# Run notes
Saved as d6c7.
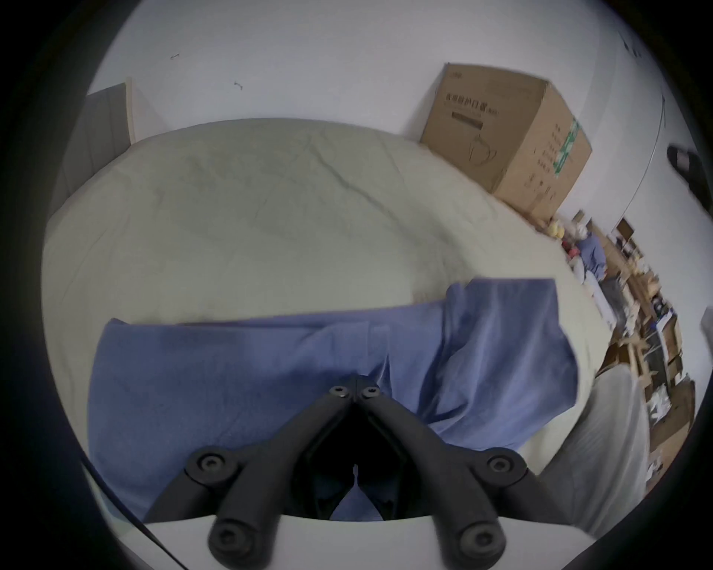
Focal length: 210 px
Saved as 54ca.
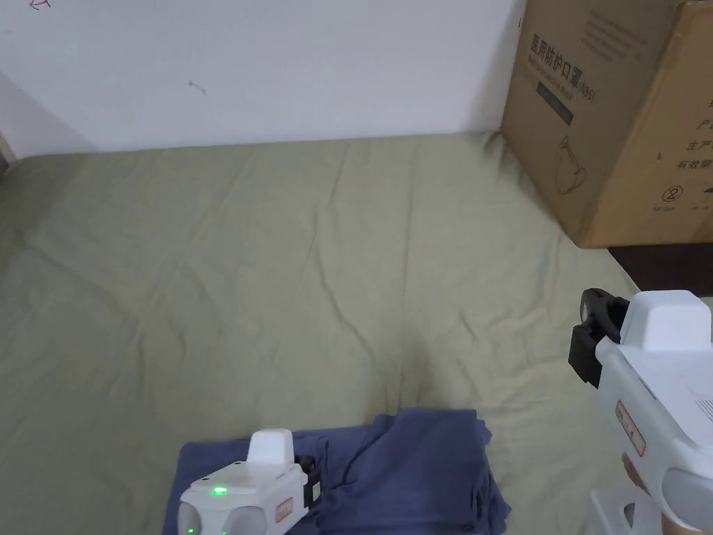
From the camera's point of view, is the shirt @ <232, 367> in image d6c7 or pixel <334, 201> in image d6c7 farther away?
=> Pixel <334, 201> in image d6c7
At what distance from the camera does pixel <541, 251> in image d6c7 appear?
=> 41.6cm
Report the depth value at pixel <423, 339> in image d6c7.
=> 14.9cm
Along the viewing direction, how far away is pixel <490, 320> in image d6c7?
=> 14.3cm
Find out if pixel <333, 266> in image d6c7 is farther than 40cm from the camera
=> No
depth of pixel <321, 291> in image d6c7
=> 17.8cm
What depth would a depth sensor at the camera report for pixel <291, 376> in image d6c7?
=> 12.2cm
